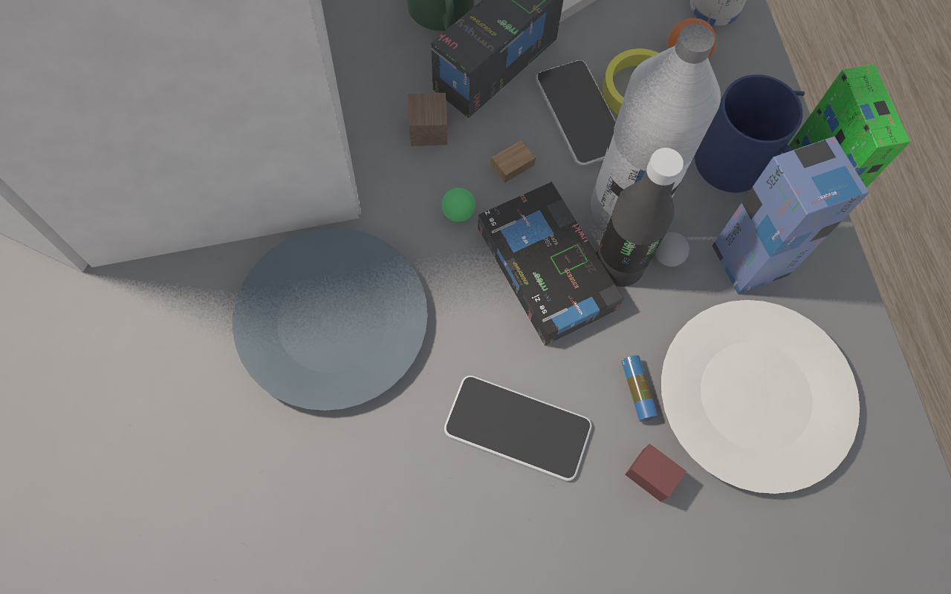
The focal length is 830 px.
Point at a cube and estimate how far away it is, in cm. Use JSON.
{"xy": [427, 119], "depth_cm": 98.9}
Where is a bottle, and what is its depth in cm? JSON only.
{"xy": [660, 116], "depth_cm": 76.6}
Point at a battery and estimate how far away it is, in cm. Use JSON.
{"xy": [639, 388], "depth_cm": 90.1}
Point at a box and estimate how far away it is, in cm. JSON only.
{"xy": [491, 48], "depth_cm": 97.1}
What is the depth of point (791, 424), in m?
0.907
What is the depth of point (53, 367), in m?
0.914
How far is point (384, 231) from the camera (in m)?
0.984
